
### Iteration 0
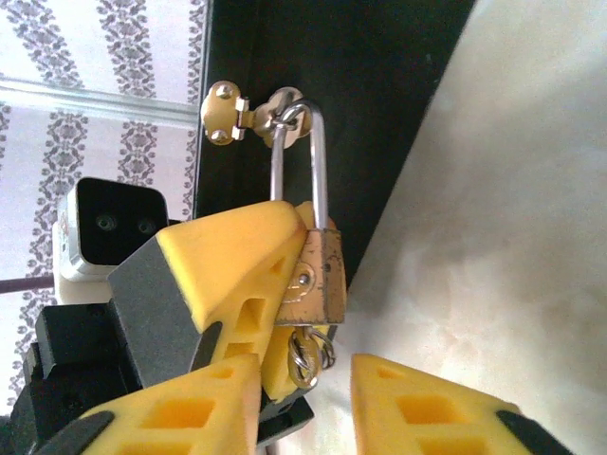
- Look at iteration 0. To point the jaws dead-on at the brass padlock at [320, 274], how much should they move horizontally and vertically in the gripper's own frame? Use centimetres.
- The end effector points straight at the brass padlock at [320, 274] after shifting 0.4 centimeters right and 1.9 centimeters up.

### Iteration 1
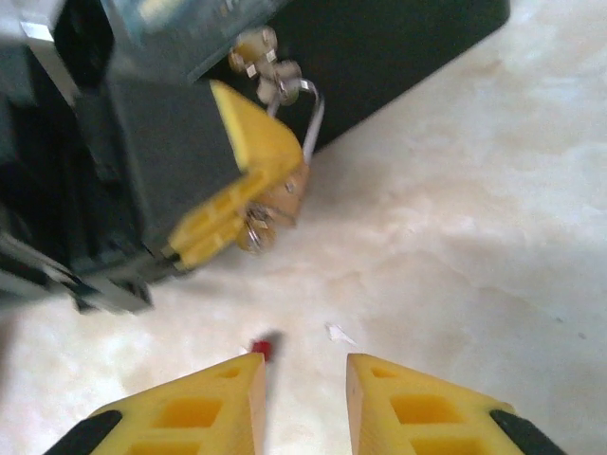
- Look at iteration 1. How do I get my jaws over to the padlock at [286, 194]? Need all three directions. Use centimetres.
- Using the gripper's own axes, the move from the fingertips to the padlock at [286, 194] is 0.7 centimeters left, 2.4 centimeters up and 6.4 centimeters forward.

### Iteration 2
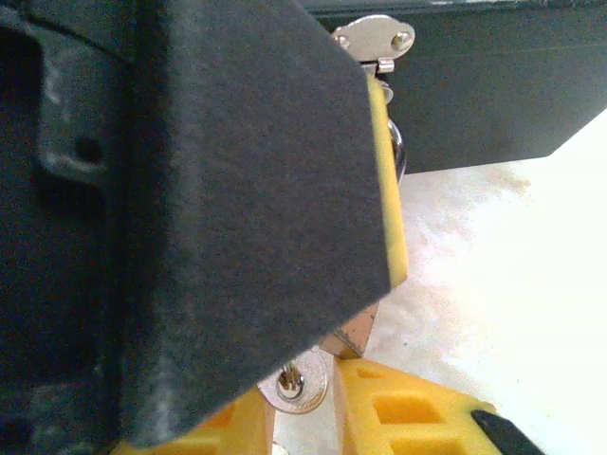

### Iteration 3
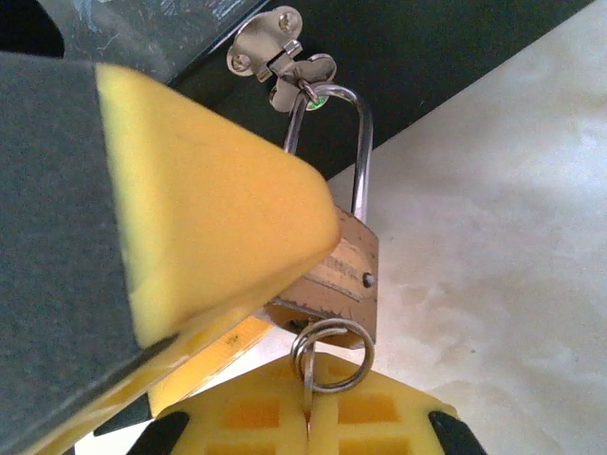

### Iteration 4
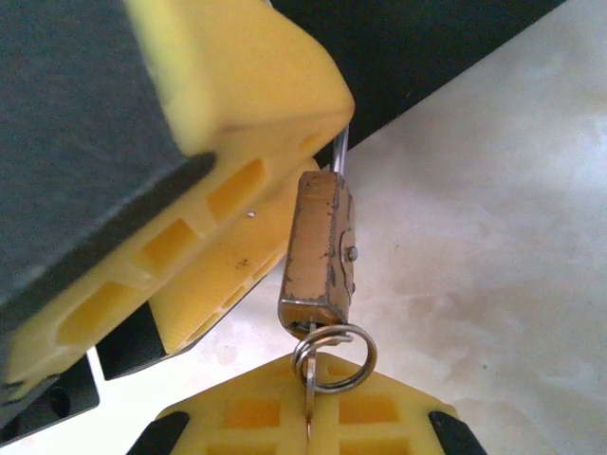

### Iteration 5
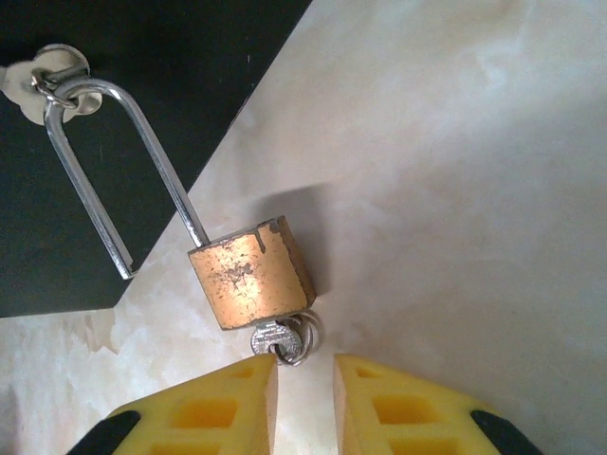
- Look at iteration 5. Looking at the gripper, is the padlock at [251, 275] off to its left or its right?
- Relative to my fingers, the padlock at [251, 275] is on my left.
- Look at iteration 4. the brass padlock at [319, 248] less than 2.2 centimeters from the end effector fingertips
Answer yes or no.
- No.
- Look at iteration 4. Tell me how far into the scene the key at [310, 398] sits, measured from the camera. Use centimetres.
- The key at [310, 398] lies at roughly 6.5 centimeters from the camera.
